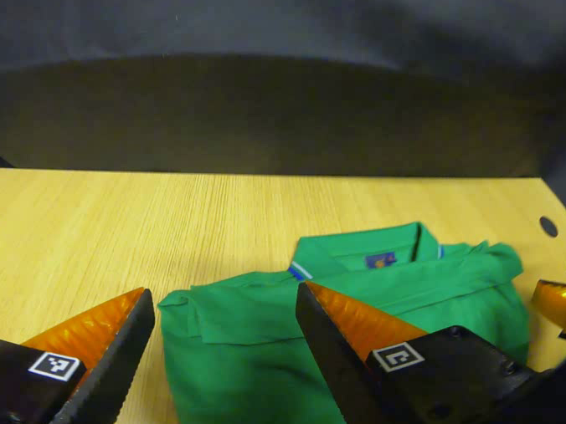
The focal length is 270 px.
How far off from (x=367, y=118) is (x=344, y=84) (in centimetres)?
4.6

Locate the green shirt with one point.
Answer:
[251,380]

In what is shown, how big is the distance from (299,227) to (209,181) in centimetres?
10.5

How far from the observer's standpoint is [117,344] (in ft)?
0.259

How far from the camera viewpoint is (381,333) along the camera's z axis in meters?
0.098

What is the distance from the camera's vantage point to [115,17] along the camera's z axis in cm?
11.0

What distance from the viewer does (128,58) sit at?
142 millimetres

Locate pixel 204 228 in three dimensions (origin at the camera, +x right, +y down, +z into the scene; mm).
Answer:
(-70, 18, 232)

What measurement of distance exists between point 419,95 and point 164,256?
0.907 ft

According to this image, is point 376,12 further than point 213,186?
No

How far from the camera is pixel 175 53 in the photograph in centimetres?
14.5

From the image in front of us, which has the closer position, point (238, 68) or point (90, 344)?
point (90, 344)

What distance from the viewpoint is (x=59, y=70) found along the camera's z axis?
0.432 feet

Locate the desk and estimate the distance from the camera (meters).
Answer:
[75, 237], 0.199 meters

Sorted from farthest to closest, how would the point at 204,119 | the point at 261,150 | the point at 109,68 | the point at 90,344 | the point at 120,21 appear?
the point at 261,150
the point at 204,119
the point at 109,68
the point at 120,21
the point at 90,344

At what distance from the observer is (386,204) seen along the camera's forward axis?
0.925 ft

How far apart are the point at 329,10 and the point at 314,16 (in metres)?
0.013

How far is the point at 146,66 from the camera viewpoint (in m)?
0.150

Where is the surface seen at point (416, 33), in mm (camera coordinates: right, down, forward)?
(113, -147, 141)
